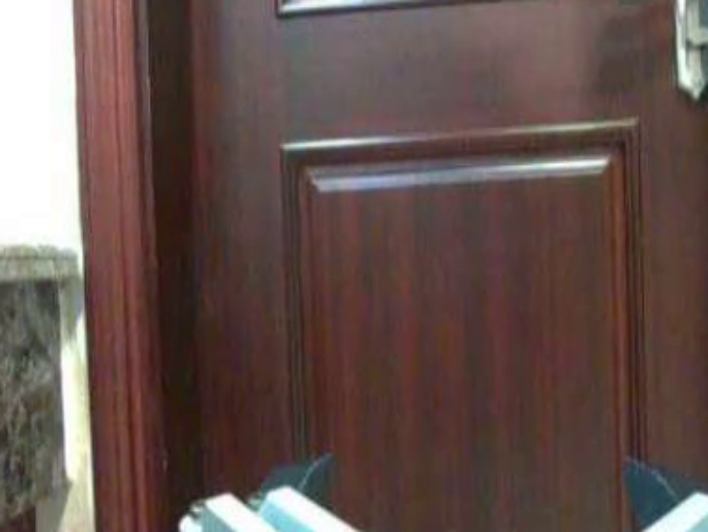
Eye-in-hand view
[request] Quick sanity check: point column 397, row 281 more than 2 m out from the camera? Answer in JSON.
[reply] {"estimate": false}
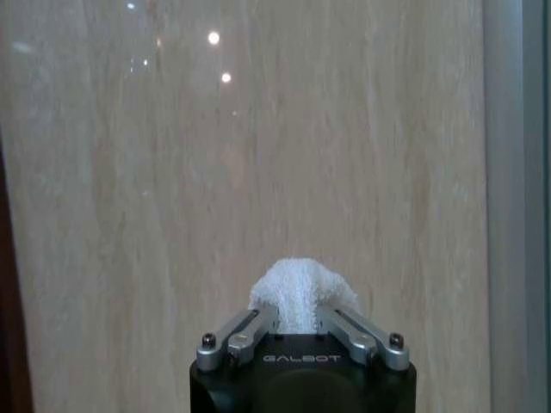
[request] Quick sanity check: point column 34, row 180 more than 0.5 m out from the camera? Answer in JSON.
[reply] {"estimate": false}
